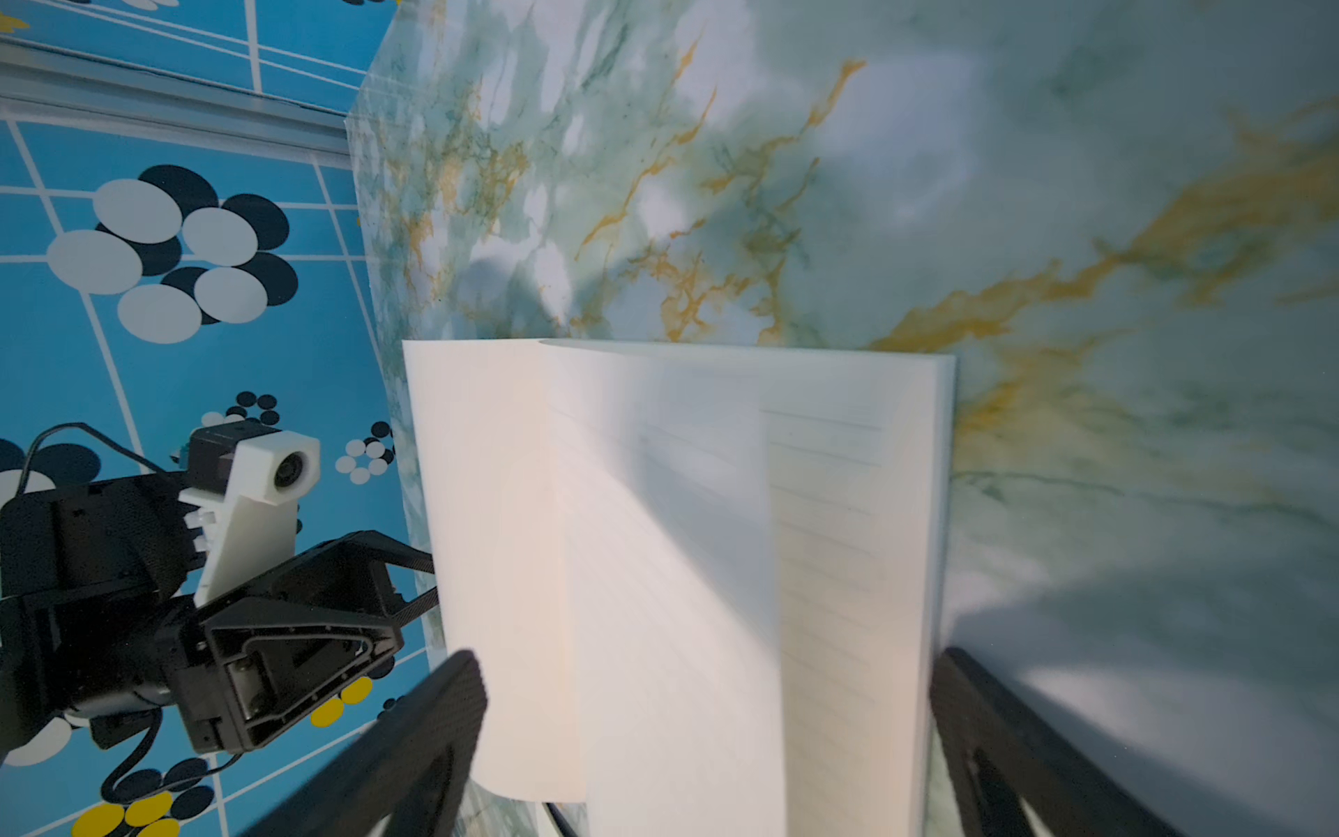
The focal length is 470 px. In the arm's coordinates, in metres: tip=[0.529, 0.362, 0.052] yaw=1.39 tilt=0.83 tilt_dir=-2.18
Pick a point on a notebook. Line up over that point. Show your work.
Notebook: pixel (685, 510)
Spot straight below the gripper: (786, 610)
Gap right in the image ≈ -0.034 m
Gap up in the image ≈ 0.016 m
Image right, in the arm's axes = (cos(yaw), sin(yaw)) = (cos(1.39), sin(1.39)) = (0.180, 0.984)
Image up, in the arm's axes = (-sin(yaw), cos(yaw)) = (-0.984, 0.180)
Move = gap right * image right + gap up * image up = -0.034 * (0.180, 0.984) + 0.016 * (-0.984, 0.180) = (-0.022, -0.031) m
New position = tip + move = (0.529, 0.362) + (-0.022, -0.031) = (0.507, 0.331) m
Length of the move = sqrt((-0.022)^2 + (-0.031)^2) = 0.038 m
Lined up already (within 0.02 m)? 0.038 >= 0.02, so no
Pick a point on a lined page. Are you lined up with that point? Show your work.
Lined page: pixel (657, 431)
Spot straight below the gripper: (786, 610)
Gap right in the image ≈ -0.046 m
Gap up in the image ≈ 0.037 m
Image right, in the arm's axes = (cos(yaw), sin(yaw)) = (cos(1.39), sin(1.39)) = (0.180, 0.984)
Image up, in the arm's axes = (-sin(yaw), cos(yaw)) = (-0.984, 0.180)
Move = gap right * image right + gap up * image up = -0.046 * (0.180, 0.984) + 0.037 * (-0.984, 0.180) = (-0.045, -0.039) m
New position = tip + move = (0.529, 0.362) + (-0.045, -0.039) = (0.484, 0.323) m
Length of the move = sqrt((-0.045)^2 + (-0.039)^2) = 0.060 m
Lined up (within 0.02 m)? 0.060 >= 0.02, so no
